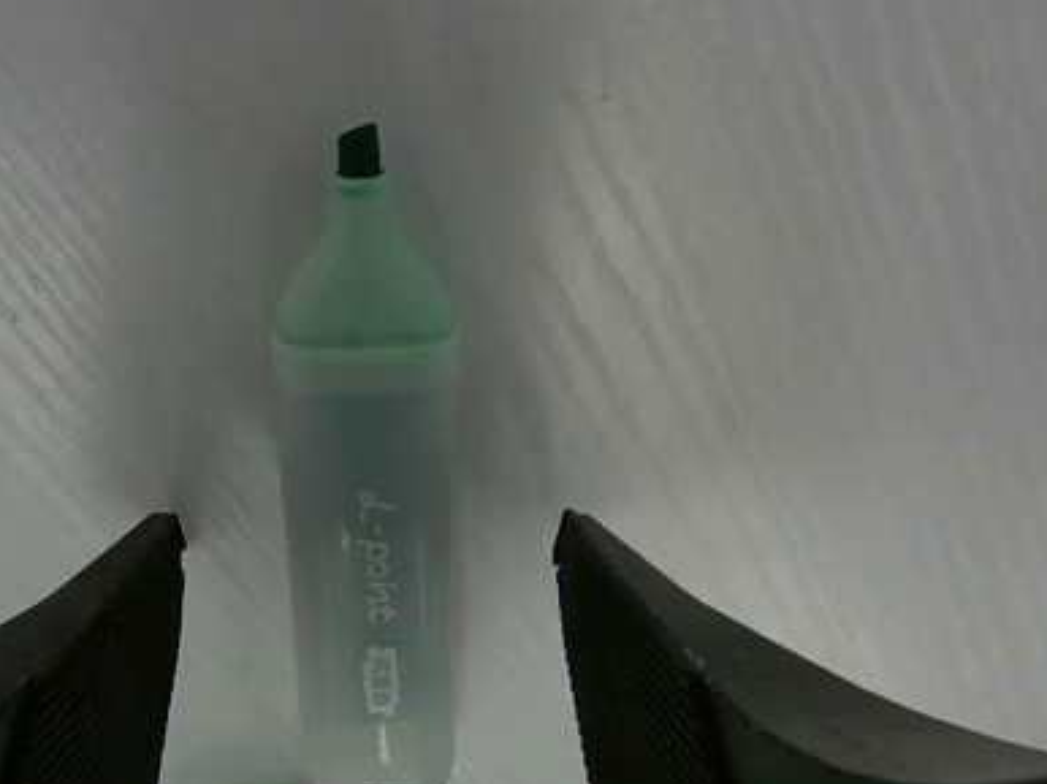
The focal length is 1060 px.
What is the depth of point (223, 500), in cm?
15.4
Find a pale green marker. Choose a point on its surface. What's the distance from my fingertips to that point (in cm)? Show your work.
Where the fingertips would meet: at (366, 539), depth: about 14.9 cm
Pale green marker: at (364, 318), depth: about 13.3 cm
Forward = object depth - fingertip depth = 13.3 - 14.9 = -1.6 cm
Right of the fingertips: about 0.0 cm
Down from the fingertips: about -3.0 cm
Total distance = sqrt(forward^2 + right^2 + down^2) = sqrt((-1.6)^2 + 0.0^2 + (-3.0)^2) = 3.4 cm
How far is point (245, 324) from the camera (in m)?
0.142
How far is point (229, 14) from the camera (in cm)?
12.5
